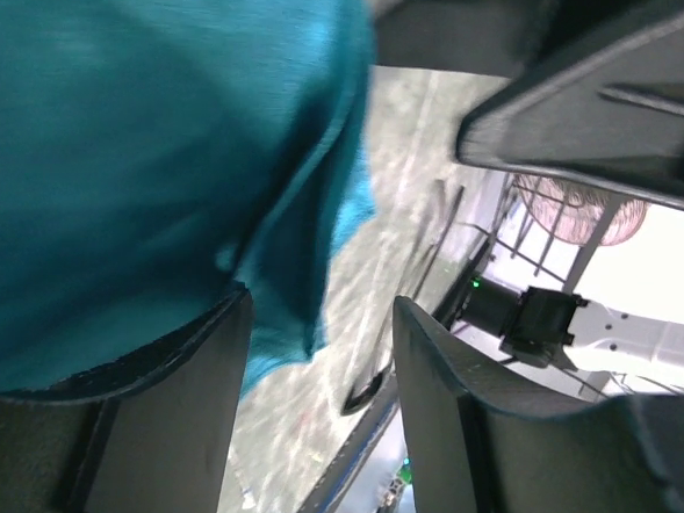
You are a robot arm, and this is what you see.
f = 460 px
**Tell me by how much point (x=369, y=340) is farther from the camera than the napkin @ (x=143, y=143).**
23.3 cm

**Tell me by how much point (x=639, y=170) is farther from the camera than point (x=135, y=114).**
2.5 cm

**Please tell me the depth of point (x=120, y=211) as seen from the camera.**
10.6 cm

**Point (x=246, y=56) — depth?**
11.6 cm

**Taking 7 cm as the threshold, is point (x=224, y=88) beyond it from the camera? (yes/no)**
yes

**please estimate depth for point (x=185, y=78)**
10.5 cm

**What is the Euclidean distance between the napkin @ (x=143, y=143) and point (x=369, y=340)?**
25.8 cm

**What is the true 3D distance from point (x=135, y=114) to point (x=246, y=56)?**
3.5 cm

